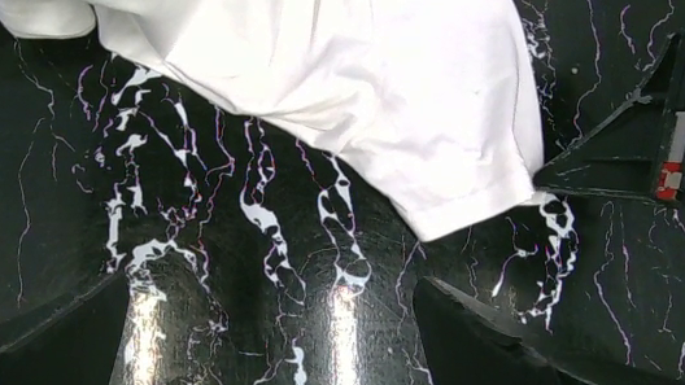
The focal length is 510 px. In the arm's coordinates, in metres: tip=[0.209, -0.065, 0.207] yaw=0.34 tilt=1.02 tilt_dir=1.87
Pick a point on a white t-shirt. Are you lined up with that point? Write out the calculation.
White t-shirt: pixel (362, 31)
Going straight down, the gripper lands at: (252, 299)
Error right in the picture ~ 0.077 m
Error up in the picture ~ 0.198 m
Picture right, in the arm's axes = (cos(yaw), sin(yaw)) = (cos(0.34), sin(0.34)) = (0.943, 0.333)
Picture up, in the arm's axes = (-sin(yaw), cos(yaw)) = (-0.333, 0.943)
Move = error right * picture right + error up * picture up = 0.077 * (0.943, 0.333) + 0.198 * (-0.333, 0.943) = (0.007, 0.212) m
Target = tip + move = (0.209, -0.065) + (0.007, 0.212) = (0.216, 0.147) m
Distance to move = sqrt(0.007**2 + 0.212**2) = 0.212 m
Lined up (within 0.02 m)? 0.212 >= 0.02, so no
